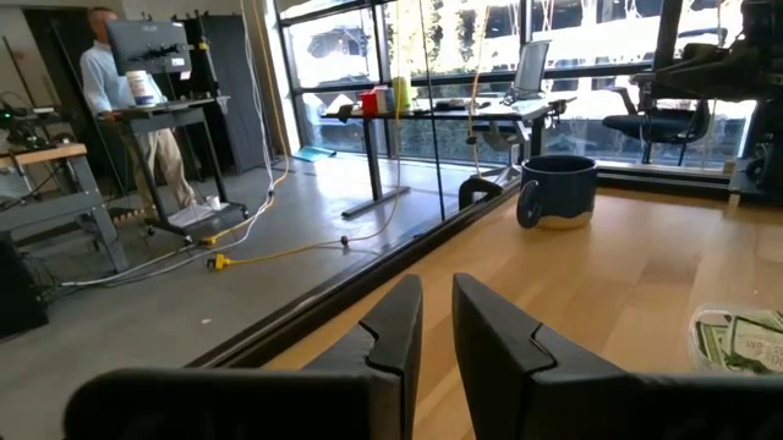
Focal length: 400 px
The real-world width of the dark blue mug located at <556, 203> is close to 0.11 m.
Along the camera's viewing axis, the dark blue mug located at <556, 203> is 0.55 m out.
